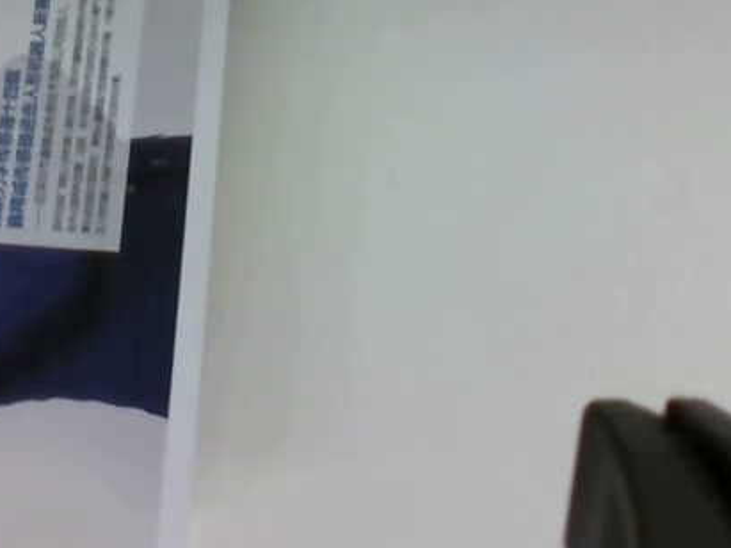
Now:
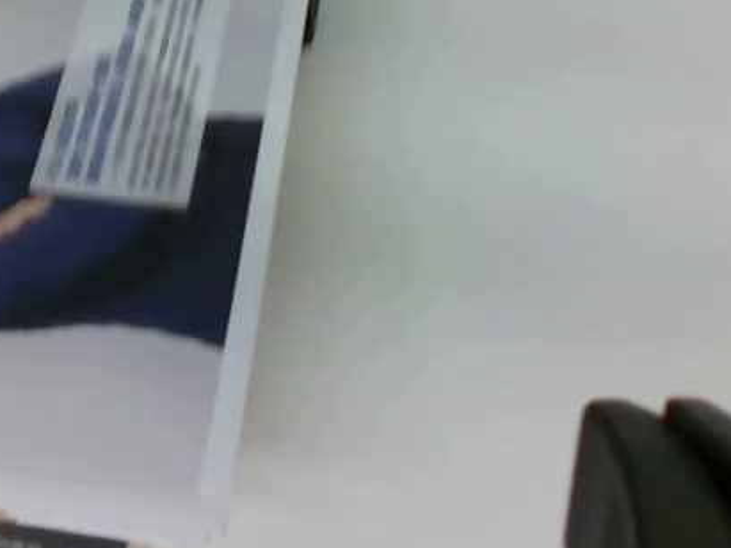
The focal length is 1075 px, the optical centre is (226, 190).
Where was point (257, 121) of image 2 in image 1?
[185, 140]
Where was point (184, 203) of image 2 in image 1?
[115, 245]
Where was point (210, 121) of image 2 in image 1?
[135, 144]
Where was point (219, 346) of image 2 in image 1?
[163, 416]
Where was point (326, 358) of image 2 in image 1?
[271, 351]
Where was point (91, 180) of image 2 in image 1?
[14, 224]
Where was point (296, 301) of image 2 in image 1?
[237, 290]
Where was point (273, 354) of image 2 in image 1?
[218, 351]
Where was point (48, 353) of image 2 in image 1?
out of view
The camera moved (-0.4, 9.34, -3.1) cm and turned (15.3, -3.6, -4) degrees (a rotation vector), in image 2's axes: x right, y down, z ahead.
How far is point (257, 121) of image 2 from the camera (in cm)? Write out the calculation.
Same point in image 1: (185, 140)
Lens distortion: small
Corrected for the turn = (185, 140) rotated by (-15.3, 3.6, 4) degrees = (246, 430)
Disparity in y = 430 - 121 = 309 px
Pixels from centre = 430 - 190 = 240 px
Depth = (focal length * move down - pixels from centre * move ahead) / disparity = (1075 * 9.34 - 240 * (-3.1)) / 309 = (10040.5 - (-744)) / 309 = 10784.5 / 309 = 34.9 cm
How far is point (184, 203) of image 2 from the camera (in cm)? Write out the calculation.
Same point in image 1: (115, 245)
Lens distortion: small
Corrected for the turn = (115, 245) rotated by (-15.3, 3.6, 4) degrees = (165, 537)
Disparity in y = 537 - 203 = 334 px
Pixels from centre = 537 - 190 = 347 px
Depth = (focal length * move down - pixels from centre * move ahead) / disparity = (1075 * 9.34 - 347 * (-3.1)) / 334 = (10040.5 - (-1075.7)) / 334 = 11116.2 / 334 = 33.3 cm
